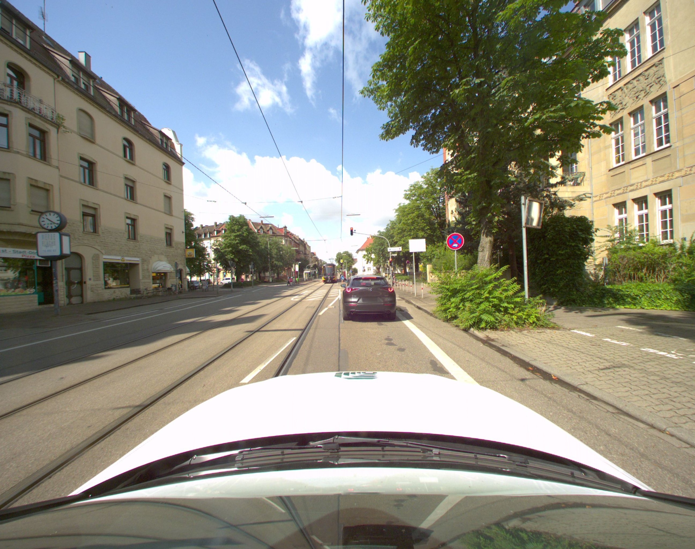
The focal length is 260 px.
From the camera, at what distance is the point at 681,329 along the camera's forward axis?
17.8ft

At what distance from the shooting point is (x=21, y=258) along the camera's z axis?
1469cm

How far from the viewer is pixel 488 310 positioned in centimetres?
673

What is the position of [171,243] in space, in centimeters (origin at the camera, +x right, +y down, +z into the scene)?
(-1981, -326, 2851)

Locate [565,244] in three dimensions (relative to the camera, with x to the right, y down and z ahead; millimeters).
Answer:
(7239, -955, 8827)

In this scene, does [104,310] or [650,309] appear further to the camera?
[104,310]

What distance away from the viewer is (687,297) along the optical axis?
788 cm

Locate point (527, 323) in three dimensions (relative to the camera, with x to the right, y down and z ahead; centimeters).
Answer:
(444, 125, 658)

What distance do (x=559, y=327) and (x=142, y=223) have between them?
102ft

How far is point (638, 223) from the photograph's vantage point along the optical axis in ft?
47.5

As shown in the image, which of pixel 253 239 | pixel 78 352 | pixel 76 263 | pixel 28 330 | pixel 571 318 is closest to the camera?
pixel 78 352

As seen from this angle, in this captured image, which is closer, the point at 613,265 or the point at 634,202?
the point at 613,265

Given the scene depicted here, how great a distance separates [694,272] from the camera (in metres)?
8.56

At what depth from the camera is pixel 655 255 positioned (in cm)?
1039

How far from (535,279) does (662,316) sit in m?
3.47

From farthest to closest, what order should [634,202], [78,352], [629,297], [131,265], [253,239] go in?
[253,239], [131,265], [634,202], [629,297], [78,352]

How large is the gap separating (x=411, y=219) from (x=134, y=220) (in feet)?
101

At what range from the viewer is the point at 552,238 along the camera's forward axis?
8.87 m

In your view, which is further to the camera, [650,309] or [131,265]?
[131,265]

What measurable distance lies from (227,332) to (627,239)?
655 inches

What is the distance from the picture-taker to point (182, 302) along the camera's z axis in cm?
2067

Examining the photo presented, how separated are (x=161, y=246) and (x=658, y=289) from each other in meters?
34.8

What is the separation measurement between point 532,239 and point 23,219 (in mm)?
24999
